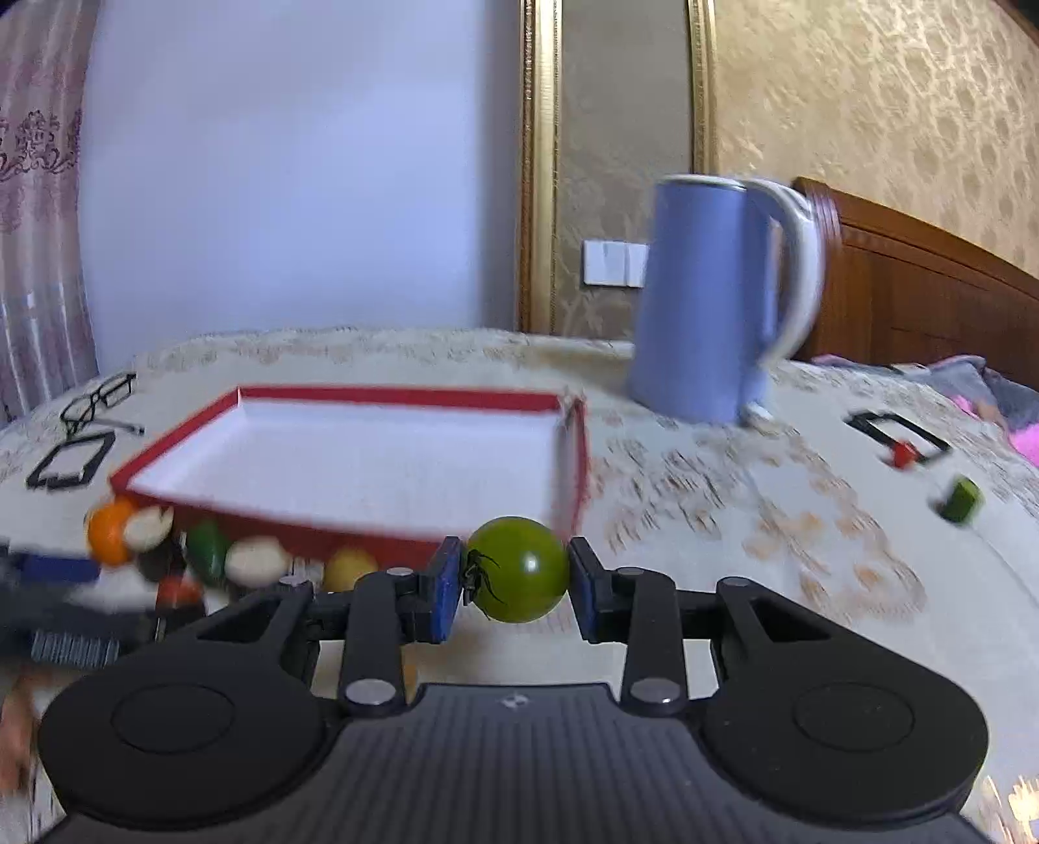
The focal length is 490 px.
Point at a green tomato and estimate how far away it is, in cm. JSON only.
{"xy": [521, 578], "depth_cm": 12.0}
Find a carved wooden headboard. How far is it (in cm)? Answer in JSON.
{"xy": [910, 294], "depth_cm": 88.3}
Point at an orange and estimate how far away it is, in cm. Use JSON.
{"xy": [106, 522], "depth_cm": 21.0}
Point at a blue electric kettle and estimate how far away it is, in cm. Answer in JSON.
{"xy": [708, 338], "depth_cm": 40.2}
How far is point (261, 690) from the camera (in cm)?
5.1
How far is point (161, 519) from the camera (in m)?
0.22
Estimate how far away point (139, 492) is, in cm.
24.0
